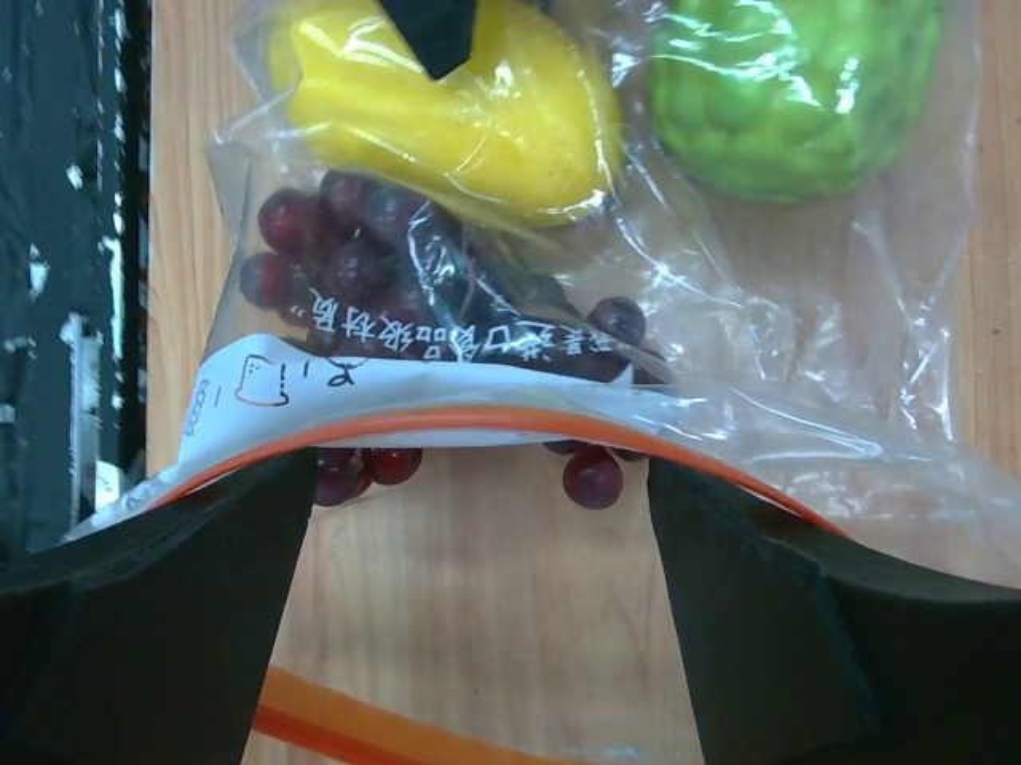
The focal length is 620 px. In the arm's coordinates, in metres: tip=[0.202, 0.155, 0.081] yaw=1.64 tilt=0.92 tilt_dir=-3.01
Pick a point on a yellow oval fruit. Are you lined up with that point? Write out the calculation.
Yellow oval fruit: pixel (512, 134)
Going straight down, the gripper lands at: (505, 442)
Gap right in the picture ~ 0.006 m
Gap up in the picture ~ 0.091 m
Picture right, in the arm's axes = (cos(yaw), sin(yaw)) = (cos(1.64), sin(1.64)) = (-0.069, 0.998)
Picture up, in the arm's axes = (-sin(yaw), cos(yaw)) = (-0.998, -0.069)
Move = gap right * picture right + gap up * picture up = 0.006 * (-0.069, 0.998) + 0.091 * (-0.998, -0.069) = (-0.091, 0.000) m
Goal = tip + move = (0.202, 0.155) + (-0.091, 0.000) = (0.111, 0.155) m
Length of the move = sqrt((-0.091)**2 + 0.000**2) = 0.091 m
Lined up (within 0.02 m)? 0.091 >= 0.02, so no
